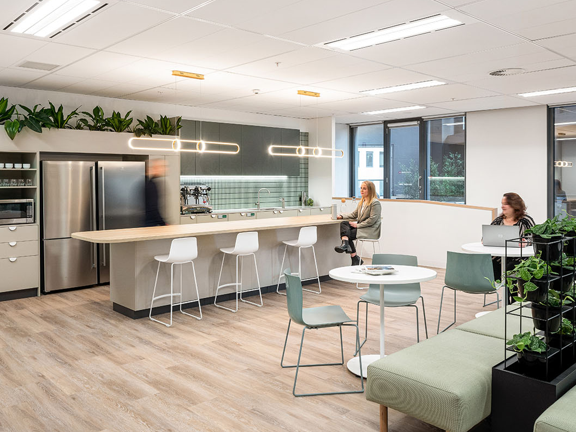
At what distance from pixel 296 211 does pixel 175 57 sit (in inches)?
191

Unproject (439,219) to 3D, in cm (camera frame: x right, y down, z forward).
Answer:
(244, 5, 855)

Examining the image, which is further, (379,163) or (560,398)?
(379,163)

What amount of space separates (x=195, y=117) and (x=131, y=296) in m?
4.06

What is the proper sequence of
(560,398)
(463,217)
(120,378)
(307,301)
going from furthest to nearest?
(463,217) > (307,301) > (120,378) > (560,398)

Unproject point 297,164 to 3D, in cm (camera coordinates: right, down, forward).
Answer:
(18, -102, 1027)

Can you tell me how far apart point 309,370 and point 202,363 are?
2.81 feet

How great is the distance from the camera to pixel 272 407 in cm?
334

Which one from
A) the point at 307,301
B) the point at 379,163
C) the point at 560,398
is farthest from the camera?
the point at 379,163

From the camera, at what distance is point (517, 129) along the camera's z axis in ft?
29.3

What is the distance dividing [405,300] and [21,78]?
507 centimetres

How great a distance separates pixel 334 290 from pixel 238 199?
317cm

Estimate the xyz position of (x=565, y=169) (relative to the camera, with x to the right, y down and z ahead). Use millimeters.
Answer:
(4513, -760, 8731)

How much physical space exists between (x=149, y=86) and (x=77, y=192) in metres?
1.69

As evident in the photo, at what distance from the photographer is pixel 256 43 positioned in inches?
185

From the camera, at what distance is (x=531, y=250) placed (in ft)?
15.9

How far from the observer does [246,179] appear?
31.4 ft

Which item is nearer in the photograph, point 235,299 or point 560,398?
point 560,398

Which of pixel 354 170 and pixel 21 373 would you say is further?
pixel 354 170

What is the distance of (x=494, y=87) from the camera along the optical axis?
705 centimetres

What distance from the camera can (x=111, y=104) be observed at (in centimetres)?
754

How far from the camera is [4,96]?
6479 millimetres

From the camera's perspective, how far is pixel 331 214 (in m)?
9.60
